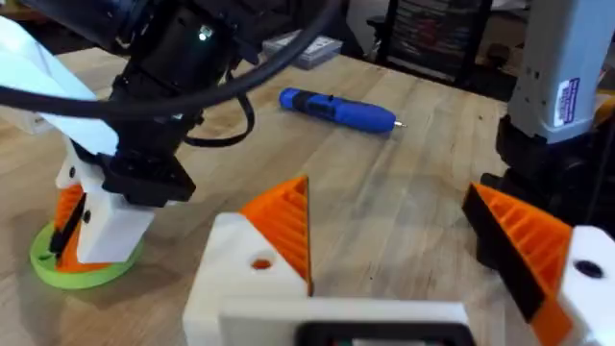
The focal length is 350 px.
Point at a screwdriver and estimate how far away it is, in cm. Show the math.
Location: (366, 116)
Edges: (279, 95), (403, 126)
Apparent size = sqrt((403 - 279)^2 + (126 - 95)^2) = 128 px
Real size ≈ 23.3 cm
Distance from the camera = focal length * real size / apparent size = 350 * 23.3 / 128 = 63.7 cm
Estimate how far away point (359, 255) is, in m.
0.38
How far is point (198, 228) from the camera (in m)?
0.38
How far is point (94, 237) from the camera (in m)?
0.24
